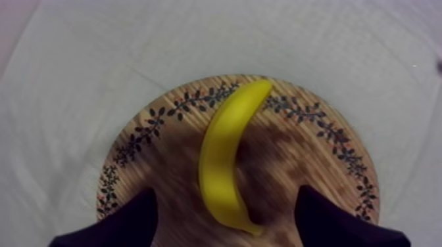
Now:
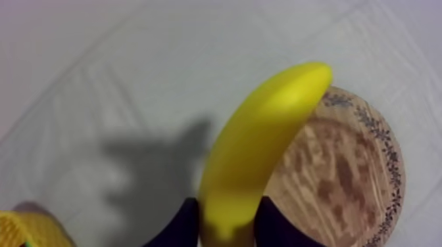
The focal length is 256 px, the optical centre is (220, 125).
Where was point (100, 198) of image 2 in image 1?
out of view
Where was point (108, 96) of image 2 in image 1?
[21, 205]
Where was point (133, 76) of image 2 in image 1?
[28, 179]
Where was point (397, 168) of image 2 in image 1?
[362, 166]
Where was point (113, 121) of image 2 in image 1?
[35, 228]
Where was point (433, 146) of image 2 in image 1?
[407, 109]
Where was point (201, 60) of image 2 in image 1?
[70, 140]
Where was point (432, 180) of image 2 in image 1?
[420, 153]
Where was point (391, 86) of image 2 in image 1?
[311, 58]
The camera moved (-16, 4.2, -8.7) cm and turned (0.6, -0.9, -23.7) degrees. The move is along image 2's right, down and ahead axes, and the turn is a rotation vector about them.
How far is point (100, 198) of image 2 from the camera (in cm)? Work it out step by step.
In image 1: out of view, so can't triangulate
Depth ≈ 39.6 cm
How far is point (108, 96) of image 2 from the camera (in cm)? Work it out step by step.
In image 1: (21, 205)
Lens distortion: too large to triangulate
Depth ≈ 40.2 cm
